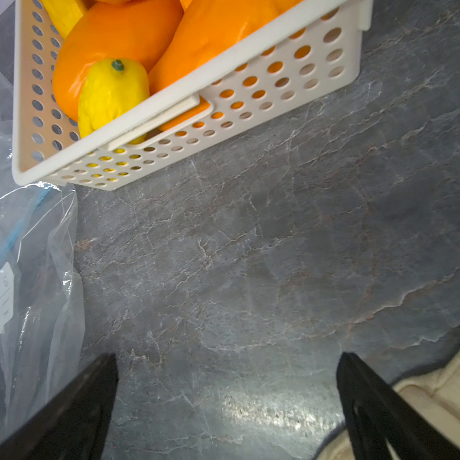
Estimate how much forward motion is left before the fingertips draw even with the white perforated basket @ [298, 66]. About 3.9 inches.
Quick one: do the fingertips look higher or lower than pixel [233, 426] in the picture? Higher.
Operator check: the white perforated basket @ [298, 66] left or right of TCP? Right.
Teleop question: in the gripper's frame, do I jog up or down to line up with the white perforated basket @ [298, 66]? Up.
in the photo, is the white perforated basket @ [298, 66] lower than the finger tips No.
